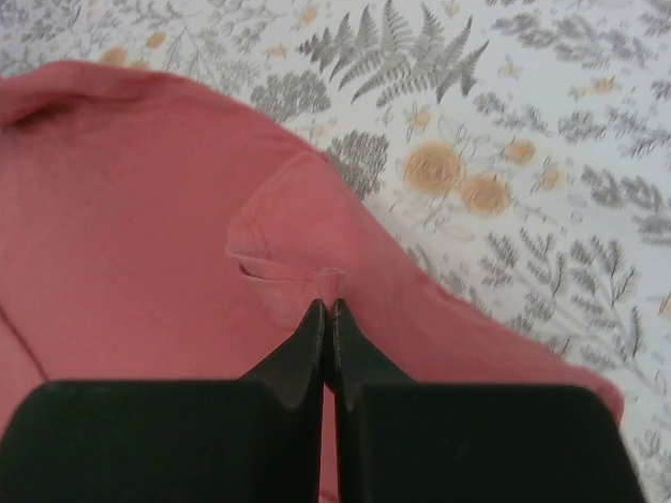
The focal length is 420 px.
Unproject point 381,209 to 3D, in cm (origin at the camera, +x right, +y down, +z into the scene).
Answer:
(3.2, -2.9, 29.7)

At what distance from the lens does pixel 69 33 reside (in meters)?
0.47

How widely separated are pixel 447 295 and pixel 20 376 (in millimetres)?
350

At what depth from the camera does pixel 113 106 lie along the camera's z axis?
0.39 meters

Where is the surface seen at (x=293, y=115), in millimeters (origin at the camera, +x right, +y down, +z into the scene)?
(-35, -111, 344)

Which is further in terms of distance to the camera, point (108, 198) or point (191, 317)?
point (108, 198)

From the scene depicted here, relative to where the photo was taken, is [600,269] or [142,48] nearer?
[600,269]

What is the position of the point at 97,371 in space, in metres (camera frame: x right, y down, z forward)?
(-0.186, 0.094, 0.324)

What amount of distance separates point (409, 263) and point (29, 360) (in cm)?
32.4

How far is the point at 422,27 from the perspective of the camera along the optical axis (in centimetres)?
33.4

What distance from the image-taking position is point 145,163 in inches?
14.70

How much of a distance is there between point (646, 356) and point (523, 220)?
10.0cm

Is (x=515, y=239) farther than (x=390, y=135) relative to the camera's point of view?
No

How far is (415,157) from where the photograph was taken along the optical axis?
0.30 m

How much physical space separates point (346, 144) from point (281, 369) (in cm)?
26.0

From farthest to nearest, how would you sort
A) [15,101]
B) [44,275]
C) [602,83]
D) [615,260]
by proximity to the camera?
1. [15,101]
2. [44,275]
3. [602,83]
4. [615,260]

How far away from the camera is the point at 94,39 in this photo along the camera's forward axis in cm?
45.3

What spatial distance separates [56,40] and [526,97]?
503 mm

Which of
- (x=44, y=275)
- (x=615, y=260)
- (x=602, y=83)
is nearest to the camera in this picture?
(x=615, y=260)

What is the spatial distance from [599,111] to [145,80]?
364 mm

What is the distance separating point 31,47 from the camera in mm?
482

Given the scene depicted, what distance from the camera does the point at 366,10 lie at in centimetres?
35.6

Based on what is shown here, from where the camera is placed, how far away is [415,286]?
0.869 ft
